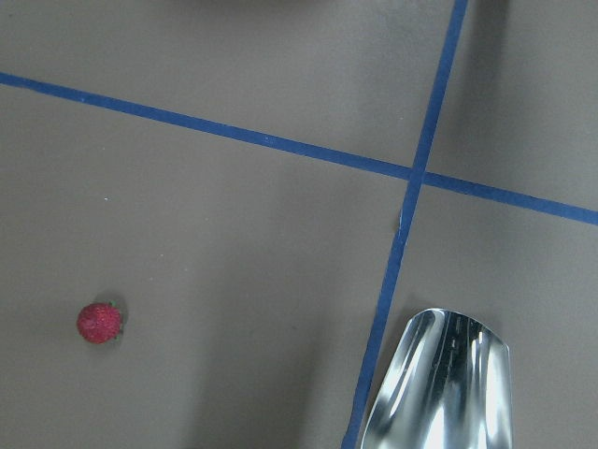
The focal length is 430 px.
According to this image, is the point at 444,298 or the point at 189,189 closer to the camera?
the point at 444,298

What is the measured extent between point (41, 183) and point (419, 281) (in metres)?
0.32

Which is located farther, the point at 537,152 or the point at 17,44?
the point at 17,44

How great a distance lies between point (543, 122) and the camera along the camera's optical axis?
1.095ft

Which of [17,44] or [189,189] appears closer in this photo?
[189,189]

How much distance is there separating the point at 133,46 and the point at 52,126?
3.86 inches

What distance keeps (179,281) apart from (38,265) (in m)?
0.12

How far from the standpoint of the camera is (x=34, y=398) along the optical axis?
1.148 feet

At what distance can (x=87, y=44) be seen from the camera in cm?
37.7

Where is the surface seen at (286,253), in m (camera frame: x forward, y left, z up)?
(0.342, 0.011, -0.025)

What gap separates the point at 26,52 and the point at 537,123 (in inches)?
17.15

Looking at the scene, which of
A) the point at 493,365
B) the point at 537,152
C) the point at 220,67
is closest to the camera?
the point at 493,365

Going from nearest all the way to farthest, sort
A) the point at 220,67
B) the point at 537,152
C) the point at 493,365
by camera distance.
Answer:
the point at 493,365 → the point at 537,152 → the point at 220,67

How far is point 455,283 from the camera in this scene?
32.8cm

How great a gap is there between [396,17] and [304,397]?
31.1 cm

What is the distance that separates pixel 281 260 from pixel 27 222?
22.0 centimetres

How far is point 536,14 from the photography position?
1.122 ft

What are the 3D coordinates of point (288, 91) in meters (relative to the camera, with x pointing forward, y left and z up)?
(0.355, 0.010, 0.108)

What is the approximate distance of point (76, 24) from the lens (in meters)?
0.38

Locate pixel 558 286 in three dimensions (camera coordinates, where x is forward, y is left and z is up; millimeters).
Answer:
(321, -192, -47)

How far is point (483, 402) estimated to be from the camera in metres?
0.30

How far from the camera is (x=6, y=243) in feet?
1.20

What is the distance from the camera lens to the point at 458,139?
0.34 m
